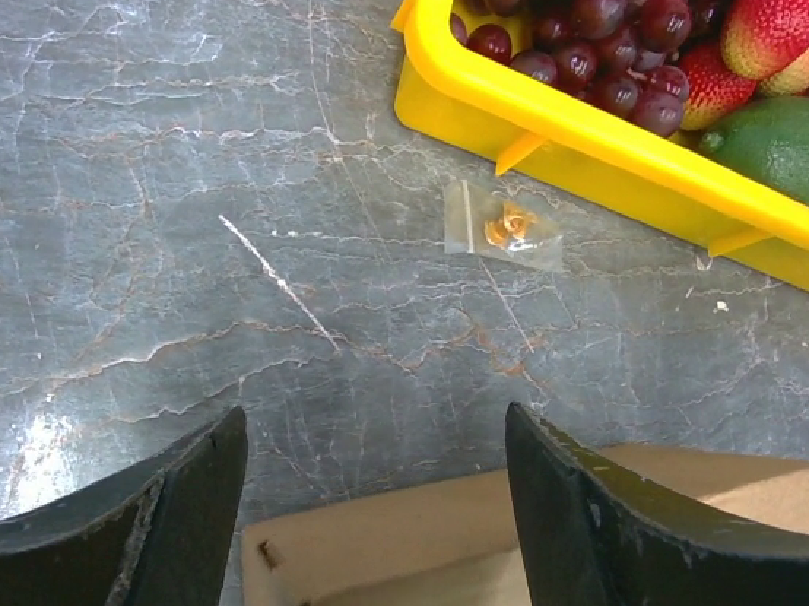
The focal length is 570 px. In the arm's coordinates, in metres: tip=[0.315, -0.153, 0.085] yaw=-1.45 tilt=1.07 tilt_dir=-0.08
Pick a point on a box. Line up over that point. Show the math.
Box: pixel (392, 596)
Where the gripper would land: (308, 432)
Gap right in the picture ~ -0.003 m
Gap up in the picture ~ -0.037 m
Picture right, in the arm's axes = (cos(yaw), sin(yaw)) = (cos(-1.45), sin(-1.45)) = (0.121, -0.993)
Picture up, in the arm's axes = (-sin(yaw), cos(yaw)) = (0.993, 0.121)
Move = gap right * picture right + gap up * picture up = -0.003 * (0.121, -0.993) + (-0.037) * (0.993, 0.121) = (-0.037, -0.001) m
New position = tip + move = (0.315, -0.153) + (-0.037, -0.001) = (0.278, -0.154) m
Distance to move = sqrt((-0.037)**2 + (-0.001)**2) = 0.037 m
Lined up before the move (within 0.02 m)? 0.037 >= 0.02, so no
